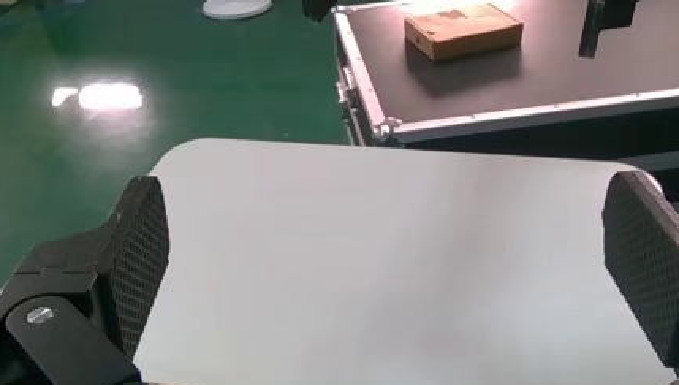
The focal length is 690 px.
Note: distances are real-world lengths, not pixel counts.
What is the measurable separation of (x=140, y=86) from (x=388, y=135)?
1717 millimetres

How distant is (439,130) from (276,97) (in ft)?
4.614

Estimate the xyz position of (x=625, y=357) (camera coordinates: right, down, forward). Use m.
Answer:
(0.236, 0.135, 0.572)

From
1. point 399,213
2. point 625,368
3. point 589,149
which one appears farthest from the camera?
point 589,149

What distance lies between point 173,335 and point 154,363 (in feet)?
0.110

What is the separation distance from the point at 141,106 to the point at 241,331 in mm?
2215

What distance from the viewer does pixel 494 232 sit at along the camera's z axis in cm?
71.2

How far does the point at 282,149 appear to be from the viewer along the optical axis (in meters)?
0.869

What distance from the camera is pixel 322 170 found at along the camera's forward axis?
82.0 centimetres

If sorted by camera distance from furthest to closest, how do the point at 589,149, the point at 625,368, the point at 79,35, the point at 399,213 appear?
the point at 79,35 → the point at 589,149 → the point at 399,213 → the point at 625,368

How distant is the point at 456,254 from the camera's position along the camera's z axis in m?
0.688

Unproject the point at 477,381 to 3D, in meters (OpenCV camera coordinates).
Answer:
(0.111, 0.151, 0.560)

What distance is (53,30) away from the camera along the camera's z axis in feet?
10.950

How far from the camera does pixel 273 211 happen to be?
2.496 feet

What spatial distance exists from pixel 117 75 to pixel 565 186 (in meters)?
2.501

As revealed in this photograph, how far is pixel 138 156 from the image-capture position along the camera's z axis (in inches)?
93.50

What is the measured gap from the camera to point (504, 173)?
79.5 centimetres

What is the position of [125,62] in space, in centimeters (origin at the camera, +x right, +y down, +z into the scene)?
(-93.9, -57.3, 300.8)

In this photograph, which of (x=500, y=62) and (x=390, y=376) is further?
(x=500, y=62)

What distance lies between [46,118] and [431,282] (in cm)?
233.5

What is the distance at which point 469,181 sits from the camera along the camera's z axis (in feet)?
2.583

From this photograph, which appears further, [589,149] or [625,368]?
[589,149]

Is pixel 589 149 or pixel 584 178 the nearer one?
pixel 584 178
